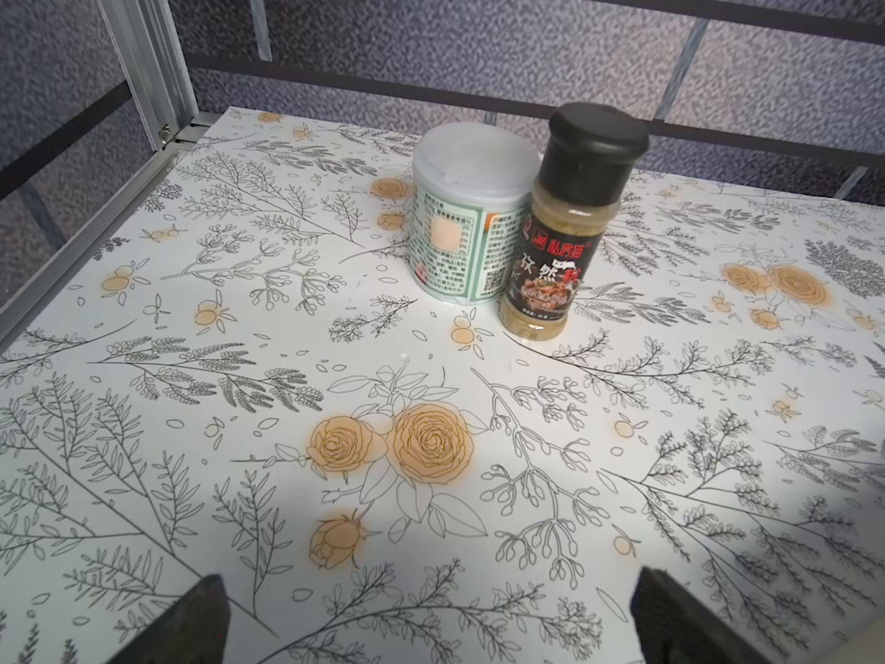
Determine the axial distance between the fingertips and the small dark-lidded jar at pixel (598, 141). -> Around 11.5 cm forward.
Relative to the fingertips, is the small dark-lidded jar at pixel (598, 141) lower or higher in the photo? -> In the photo, the small dark-lidded jar at pixel (598, 141) appears higher than the fingertips.
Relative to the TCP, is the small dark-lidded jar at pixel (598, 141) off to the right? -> yes
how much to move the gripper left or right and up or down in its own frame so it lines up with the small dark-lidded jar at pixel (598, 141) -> Move the gripper 6.5 cm right and 8.3 cm up.
